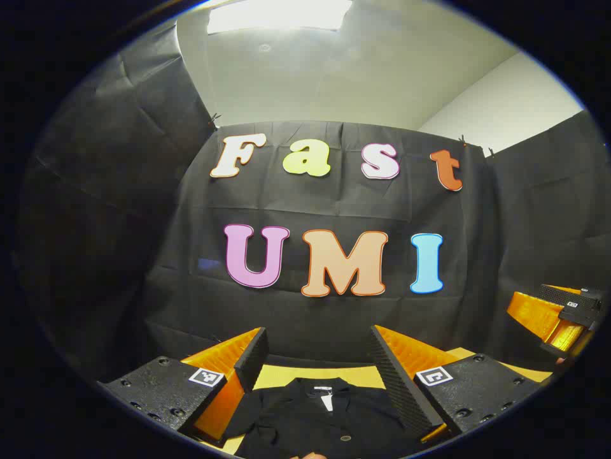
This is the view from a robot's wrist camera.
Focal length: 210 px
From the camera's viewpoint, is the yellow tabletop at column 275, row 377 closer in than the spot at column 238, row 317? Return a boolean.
True
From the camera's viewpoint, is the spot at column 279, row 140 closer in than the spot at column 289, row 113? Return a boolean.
True
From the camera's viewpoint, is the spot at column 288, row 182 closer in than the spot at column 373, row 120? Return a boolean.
True
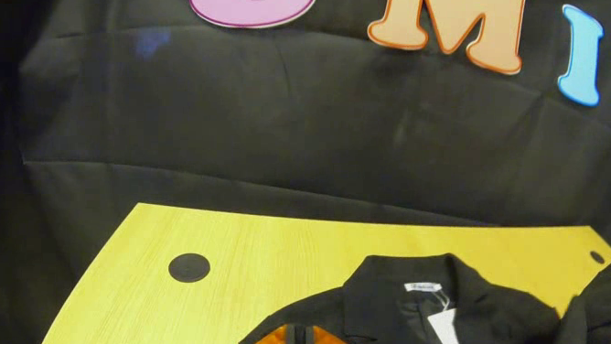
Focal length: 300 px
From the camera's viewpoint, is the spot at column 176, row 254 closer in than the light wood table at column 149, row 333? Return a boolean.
False
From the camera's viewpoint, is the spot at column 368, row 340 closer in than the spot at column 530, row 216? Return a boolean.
True
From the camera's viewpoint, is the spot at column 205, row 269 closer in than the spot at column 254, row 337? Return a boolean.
False
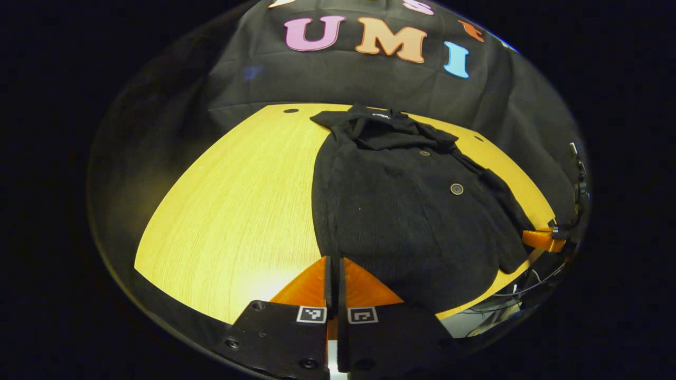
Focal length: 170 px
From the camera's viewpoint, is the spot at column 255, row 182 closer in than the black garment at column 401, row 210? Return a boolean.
False
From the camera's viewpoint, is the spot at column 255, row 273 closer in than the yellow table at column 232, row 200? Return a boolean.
True
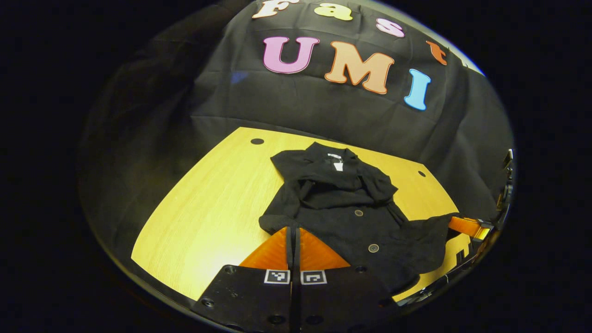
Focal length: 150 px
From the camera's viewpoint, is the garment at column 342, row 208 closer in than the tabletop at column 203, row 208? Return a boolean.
False
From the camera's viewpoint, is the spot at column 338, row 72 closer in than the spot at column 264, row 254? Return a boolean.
False
